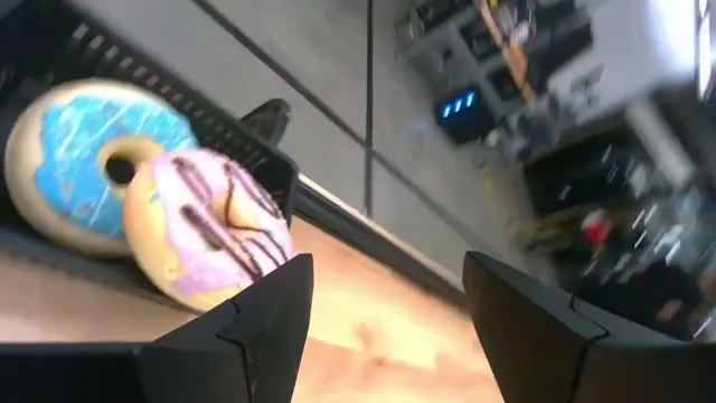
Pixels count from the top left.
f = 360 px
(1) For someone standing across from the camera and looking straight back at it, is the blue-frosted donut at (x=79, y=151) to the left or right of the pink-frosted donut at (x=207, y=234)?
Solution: right
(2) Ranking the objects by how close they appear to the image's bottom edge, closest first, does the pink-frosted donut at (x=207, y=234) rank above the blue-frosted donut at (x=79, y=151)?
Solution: yes
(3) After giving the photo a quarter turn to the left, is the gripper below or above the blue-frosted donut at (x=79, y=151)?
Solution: above
